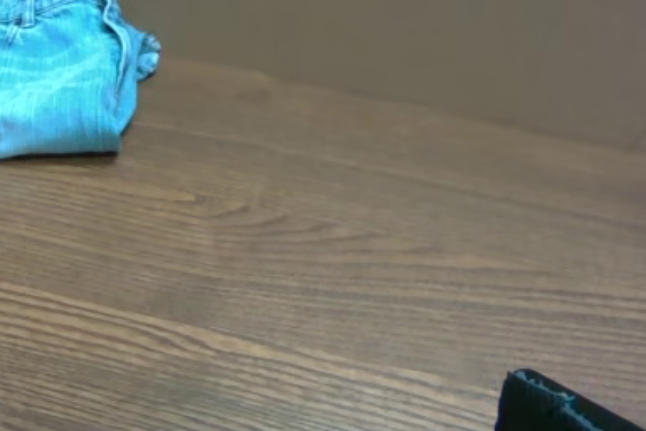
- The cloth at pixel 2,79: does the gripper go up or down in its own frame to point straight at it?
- down
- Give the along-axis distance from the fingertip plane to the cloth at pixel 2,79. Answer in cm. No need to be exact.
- about 37 centimeters
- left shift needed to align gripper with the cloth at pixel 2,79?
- yes
